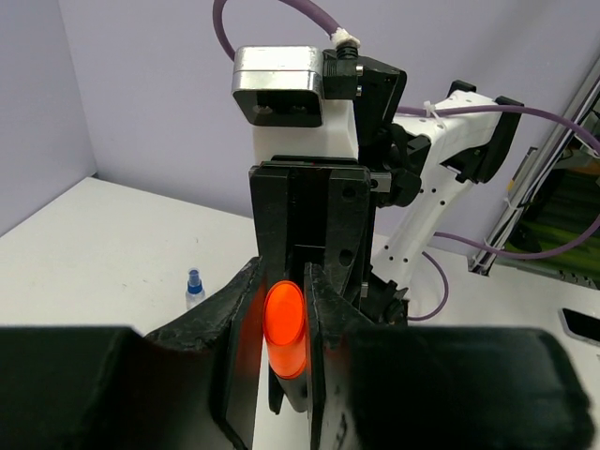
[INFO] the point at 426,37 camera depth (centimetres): 63.1
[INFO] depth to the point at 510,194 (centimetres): 75.6
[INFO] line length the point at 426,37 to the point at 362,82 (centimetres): 49.4
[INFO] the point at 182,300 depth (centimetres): 68.0
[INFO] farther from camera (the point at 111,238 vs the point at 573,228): point at 573,228
